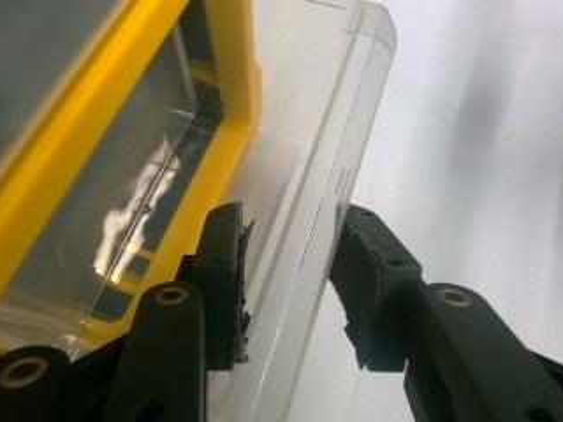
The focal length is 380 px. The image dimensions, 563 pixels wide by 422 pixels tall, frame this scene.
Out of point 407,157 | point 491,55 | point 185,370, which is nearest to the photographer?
point 185,370

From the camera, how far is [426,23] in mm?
260

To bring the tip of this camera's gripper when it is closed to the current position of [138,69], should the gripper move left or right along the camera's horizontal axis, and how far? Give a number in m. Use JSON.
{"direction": "left", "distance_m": 0.039}

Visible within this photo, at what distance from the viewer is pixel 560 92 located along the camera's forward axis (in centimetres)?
24.0

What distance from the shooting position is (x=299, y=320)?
3.26 inches

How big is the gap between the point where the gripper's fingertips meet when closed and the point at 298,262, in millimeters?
28

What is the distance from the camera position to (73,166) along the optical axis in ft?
0.276

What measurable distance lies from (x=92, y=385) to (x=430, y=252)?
0.173 m

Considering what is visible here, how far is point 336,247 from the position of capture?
92 millimetres

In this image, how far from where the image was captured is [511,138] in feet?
0.740

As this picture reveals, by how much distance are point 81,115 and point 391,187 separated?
0.541ft

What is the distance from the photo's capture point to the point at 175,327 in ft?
0.198

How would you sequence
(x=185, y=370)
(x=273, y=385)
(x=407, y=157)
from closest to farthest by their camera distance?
(x=185, y=370) < (x=273, y=385) < (x=407, y=157)

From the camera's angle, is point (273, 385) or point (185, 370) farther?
point (273, 385)

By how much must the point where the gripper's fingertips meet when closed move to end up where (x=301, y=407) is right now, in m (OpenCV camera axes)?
(0.007, 0.078, 0.053)

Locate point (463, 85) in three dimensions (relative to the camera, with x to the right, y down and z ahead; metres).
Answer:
(0.110, -0.077, 0.239)

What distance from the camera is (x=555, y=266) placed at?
0.197m

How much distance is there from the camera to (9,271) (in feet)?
0.209

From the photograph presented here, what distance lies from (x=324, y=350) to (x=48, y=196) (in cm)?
13.7

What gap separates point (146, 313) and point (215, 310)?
0.049 feet

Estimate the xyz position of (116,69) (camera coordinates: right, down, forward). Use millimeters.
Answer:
(-40, -34, 89)

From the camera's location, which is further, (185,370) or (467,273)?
(467,273)

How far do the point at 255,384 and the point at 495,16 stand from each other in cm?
29.0

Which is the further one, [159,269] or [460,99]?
[460,99]

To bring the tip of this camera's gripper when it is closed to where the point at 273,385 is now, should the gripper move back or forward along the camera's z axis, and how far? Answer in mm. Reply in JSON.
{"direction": "back", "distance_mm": 38}

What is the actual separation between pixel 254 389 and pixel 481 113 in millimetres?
219

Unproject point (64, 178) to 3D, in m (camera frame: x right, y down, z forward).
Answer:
(-0.049, -0.007, 0.083)
